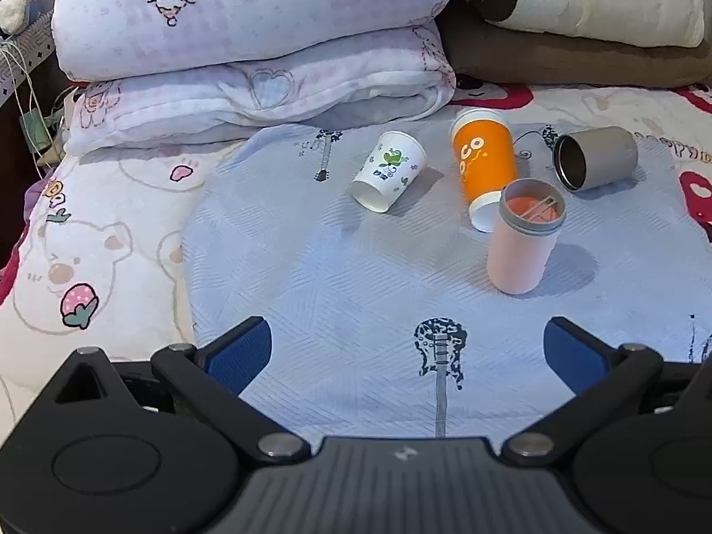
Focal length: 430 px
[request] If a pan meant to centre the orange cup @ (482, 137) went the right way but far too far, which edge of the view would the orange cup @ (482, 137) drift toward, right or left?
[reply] left
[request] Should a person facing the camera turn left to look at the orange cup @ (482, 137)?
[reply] yes
